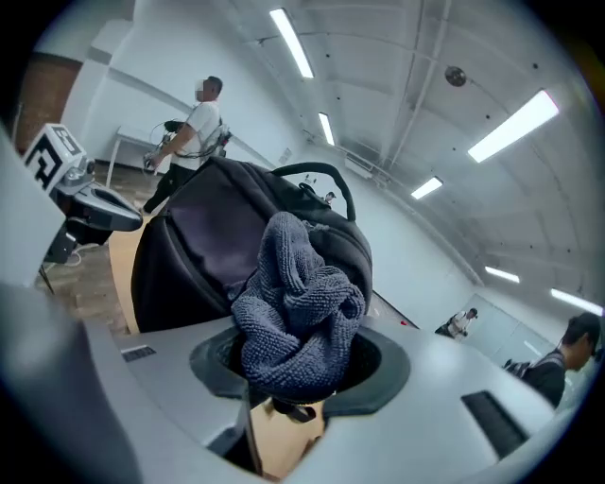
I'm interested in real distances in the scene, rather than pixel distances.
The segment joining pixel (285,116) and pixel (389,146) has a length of 2.91m.
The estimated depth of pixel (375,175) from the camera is 3.66m.
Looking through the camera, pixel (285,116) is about 3.30m away.
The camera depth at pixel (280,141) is 3.92m.
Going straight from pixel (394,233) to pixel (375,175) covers 1.81m.
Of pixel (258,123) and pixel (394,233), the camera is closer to pixel (258,123).
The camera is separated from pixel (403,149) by 2.63m.
